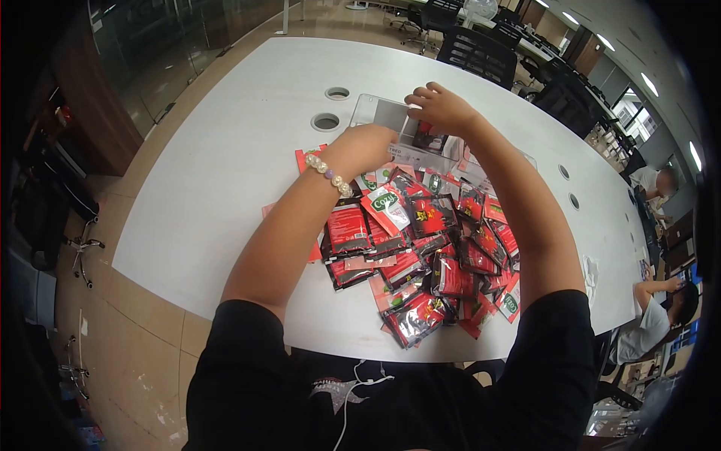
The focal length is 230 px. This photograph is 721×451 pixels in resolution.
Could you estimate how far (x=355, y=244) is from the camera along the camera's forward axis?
0.326m

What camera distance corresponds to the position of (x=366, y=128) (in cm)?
27.7

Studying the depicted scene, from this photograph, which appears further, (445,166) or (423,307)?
(445,166)

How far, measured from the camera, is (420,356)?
299 millimetres

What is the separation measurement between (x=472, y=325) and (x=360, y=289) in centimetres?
19.8

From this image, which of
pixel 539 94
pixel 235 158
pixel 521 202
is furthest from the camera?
pixel 539 94

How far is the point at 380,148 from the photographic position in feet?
0.938

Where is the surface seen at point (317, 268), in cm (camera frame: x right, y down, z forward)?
(-6.1, 6.4, 33.3)

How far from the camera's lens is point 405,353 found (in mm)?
299

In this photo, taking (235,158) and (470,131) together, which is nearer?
(470,131)

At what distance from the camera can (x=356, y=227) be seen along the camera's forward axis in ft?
1.125

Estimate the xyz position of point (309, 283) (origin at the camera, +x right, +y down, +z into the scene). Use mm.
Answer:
(-72, 85, 323)

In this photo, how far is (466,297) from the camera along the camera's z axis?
0.327 metres

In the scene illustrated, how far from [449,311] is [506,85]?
3.732 ft

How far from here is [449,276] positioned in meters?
0.330

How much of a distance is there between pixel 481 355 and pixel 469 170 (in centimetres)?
36.4

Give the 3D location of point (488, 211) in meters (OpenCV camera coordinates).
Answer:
(0.254, -0.026, 0.400)

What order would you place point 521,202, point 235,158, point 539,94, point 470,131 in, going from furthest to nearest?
point 539,94 → point 235,158 → point 470,131 → point 521,202

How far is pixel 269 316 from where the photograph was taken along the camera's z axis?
24.3 centimetres

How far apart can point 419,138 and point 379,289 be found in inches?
12.28

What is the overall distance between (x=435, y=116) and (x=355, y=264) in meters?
0.276

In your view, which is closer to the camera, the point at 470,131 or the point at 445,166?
the point at 470,131

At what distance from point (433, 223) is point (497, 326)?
0.221m
